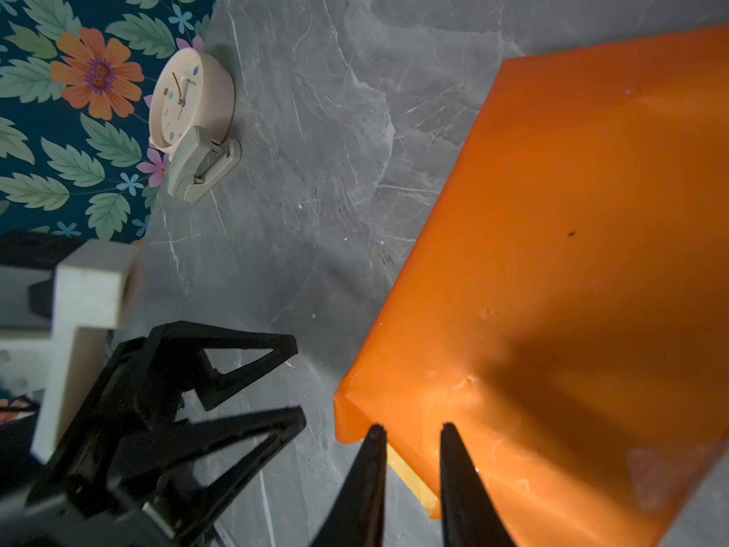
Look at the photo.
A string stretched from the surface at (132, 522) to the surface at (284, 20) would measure forty-four centimetres.
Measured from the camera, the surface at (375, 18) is twenty-nine centimetres away.
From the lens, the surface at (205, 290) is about forty-one centimetres away.
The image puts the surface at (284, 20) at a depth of thirty-seven centimetres.
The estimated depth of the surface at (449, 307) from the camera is fourteen centimetres.
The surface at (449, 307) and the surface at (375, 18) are twenty-nine centimetres apart.
